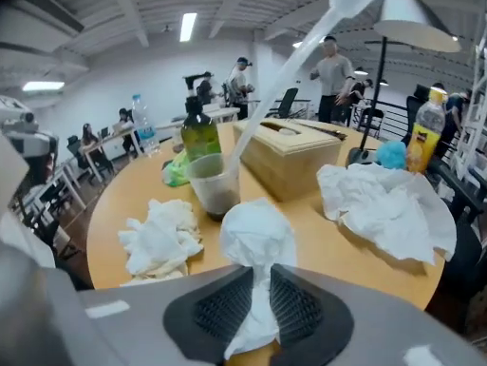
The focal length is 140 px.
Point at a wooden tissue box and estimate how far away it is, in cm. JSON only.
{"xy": [291, 153], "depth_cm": 18.2}
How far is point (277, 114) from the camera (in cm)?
218.1
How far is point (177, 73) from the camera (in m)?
2.624
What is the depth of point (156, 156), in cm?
47.0
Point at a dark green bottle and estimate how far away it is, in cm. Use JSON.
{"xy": [200, 134], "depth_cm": 21.0}
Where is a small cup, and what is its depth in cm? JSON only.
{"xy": [212, 183], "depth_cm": 16.3}
